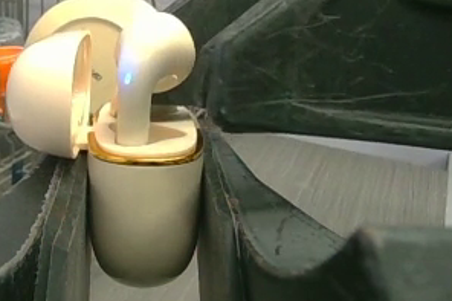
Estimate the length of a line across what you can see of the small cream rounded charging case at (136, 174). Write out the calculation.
True span ≈ 5.1 cm
Endpoints: (48, 37), (190, 258)
Span in the image = sqrt((190 - 48)^2 + (258 - 37)^2) = 263 px
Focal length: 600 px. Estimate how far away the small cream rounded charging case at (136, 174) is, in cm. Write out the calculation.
Distance = focal length * true span / span in the image = 600 * 5.1 / 263 = 11.6 cm
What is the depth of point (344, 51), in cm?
9.4
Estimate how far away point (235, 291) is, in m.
0.071
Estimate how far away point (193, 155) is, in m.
0.112
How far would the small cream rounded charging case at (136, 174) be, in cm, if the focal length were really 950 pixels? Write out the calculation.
Distance = focal length * true span / span in the image = 950 * 5.1 / 263 = 18.4 cm
